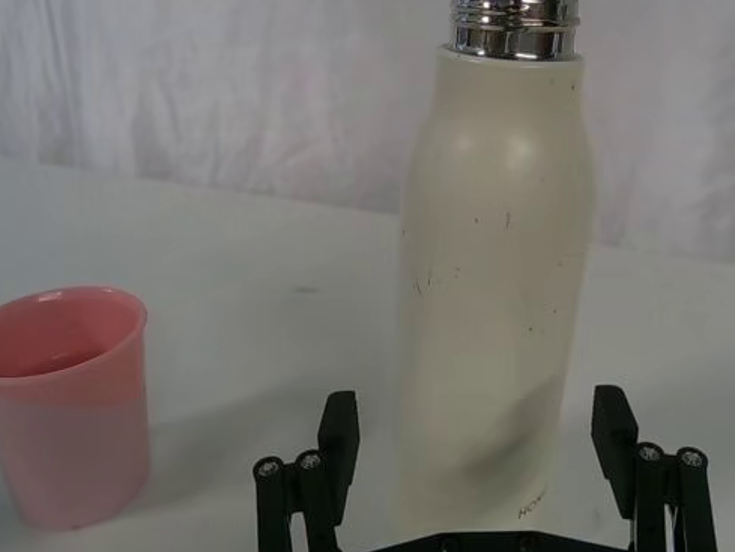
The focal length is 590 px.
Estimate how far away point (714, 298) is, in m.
0.475
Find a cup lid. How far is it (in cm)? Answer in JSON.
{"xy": [60, 399], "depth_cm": 21.6}
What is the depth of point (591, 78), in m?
0.562
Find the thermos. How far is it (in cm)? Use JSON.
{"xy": [493, 257], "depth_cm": 18.5}
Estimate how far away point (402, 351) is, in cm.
22.4
